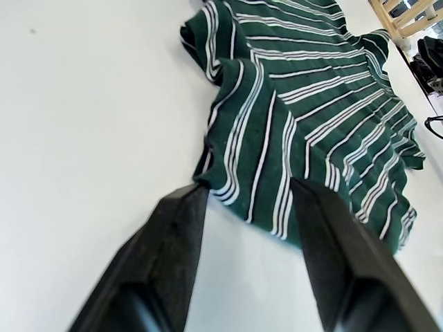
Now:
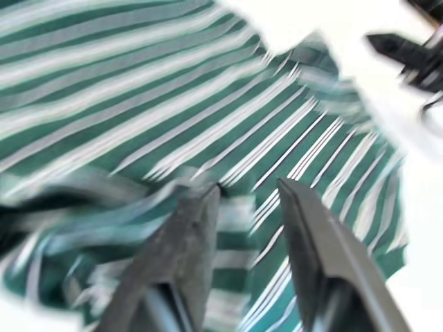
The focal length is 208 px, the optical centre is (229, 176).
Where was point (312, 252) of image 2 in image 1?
on the gripper
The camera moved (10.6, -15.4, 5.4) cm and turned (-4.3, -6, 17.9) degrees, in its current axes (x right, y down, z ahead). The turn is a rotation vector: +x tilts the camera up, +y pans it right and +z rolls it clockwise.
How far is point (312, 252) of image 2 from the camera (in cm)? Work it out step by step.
Match in image 1: it moves with the camera, so can't triangulate
Depth by eye: about 5.7 cm
